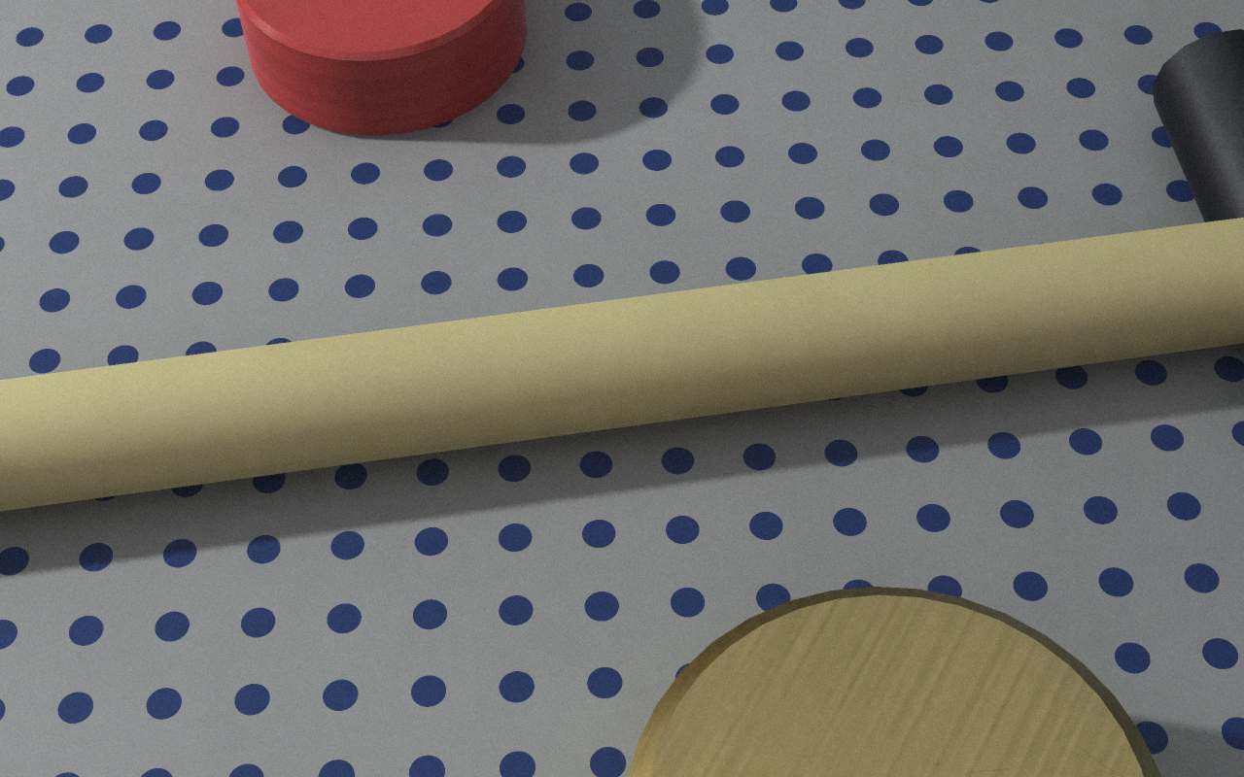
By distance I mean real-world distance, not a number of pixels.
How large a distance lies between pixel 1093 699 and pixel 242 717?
0.487 feet

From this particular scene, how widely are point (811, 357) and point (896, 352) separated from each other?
1.6cm

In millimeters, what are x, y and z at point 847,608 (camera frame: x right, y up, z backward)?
(37, -36, -329)

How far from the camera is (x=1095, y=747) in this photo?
0.31 m

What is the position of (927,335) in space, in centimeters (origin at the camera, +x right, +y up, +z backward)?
(5.8, 1.0, -37.9)

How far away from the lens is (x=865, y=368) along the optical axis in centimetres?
38.1

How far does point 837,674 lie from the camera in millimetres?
322

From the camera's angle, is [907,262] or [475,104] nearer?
[907,262]

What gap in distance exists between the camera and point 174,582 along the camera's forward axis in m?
0.38

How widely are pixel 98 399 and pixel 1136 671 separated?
0.639 feet

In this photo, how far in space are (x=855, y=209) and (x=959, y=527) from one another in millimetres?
81

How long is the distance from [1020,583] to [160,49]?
230 mm

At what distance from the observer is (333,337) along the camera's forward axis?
0.38 metres

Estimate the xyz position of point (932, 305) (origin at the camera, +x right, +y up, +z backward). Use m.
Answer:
(0.059, 0.016, -0.380)

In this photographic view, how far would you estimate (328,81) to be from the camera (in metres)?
0.43

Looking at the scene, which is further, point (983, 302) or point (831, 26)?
point (831, 26)

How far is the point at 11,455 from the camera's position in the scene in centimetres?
36.8

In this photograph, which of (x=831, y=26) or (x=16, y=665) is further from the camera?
(x=831, y=26)

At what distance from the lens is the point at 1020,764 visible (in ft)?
1.02

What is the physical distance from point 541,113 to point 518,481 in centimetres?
9.8

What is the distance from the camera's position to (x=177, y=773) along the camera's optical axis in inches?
13.88
